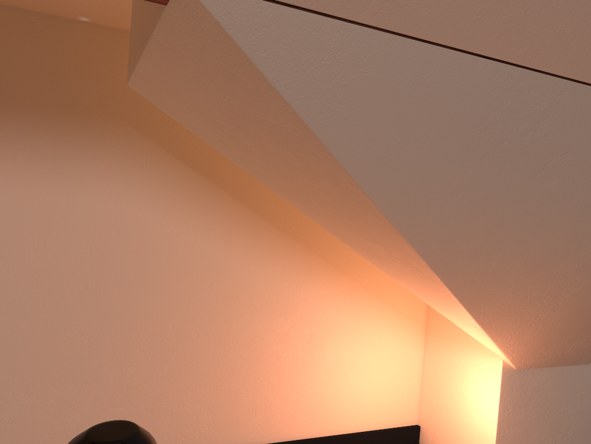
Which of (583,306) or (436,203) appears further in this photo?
(583,306)

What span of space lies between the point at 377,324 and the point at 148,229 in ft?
4.18

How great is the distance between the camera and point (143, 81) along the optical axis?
148cm

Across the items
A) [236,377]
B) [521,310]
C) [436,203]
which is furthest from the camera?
[236,377]

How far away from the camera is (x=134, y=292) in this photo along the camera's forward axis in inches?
85.4

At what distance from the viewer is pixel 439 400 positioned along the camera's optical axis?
2721 mm

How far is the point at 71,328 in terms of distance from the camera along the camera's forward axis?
208 cm

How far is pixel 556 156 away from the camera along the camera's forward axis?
145 centimetres

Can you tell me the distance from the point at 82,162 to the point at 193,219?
50cm

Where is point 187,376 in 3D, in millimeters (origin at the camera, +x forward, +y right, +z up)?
(2303, -485, -603)

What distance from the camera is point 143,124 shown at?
7.07ft

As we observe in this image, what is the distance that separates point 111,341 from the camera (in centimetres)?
215

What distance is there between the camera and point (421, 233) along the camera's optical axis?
1.51 meters

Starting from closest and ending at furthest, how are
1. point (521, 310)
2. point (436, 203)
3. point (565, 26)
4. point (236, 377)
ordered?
point (565, 26), point (436, 203), point (521, 310), point (236, 377)

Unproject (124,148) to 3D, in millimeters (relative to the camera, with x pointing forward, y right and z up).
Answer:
(2124, -711, 388)

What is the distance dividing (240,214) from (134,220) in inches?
18.3

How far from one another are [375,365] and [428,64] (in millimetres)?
1902

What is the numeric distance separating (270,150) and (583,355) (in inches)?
78.4

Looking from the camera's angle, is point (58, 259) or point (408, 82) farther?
point (58, 259)

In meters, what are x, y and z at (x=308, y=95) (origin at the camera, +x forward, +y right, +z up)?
(1.10, 0.03, 0.32)

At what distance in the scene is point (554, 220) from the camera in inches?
65.2

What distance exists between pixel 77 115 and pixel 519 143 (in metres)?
1.64
